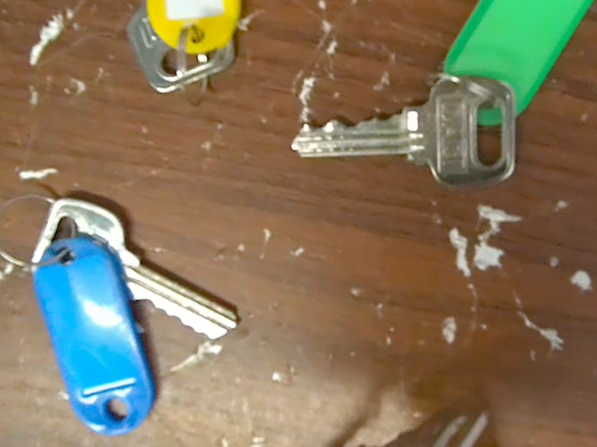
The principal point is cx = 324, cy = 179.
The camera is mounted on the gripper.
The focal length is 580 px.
Determine the vector, in m, from the camera's origin to the edge-on blue tag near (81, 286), with components along x forward, y left, z up.
(0.149, 0.072, -0.024)
